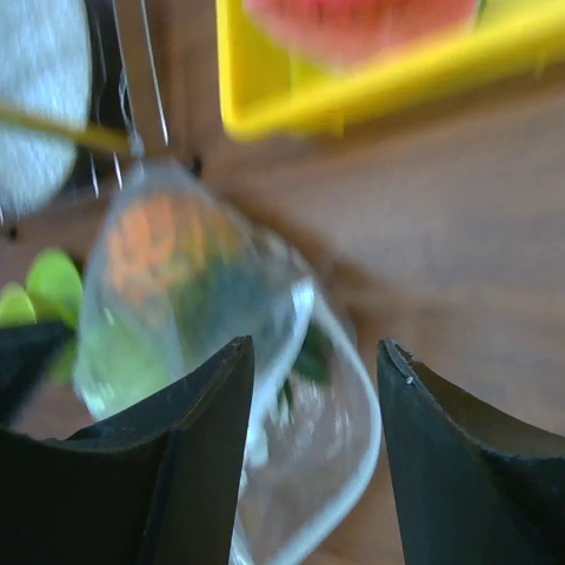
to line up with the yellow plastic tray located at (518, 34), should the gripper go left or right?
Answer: Right.
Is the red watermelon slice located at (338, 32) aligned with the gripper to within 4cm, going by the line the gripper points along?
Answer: Yes.
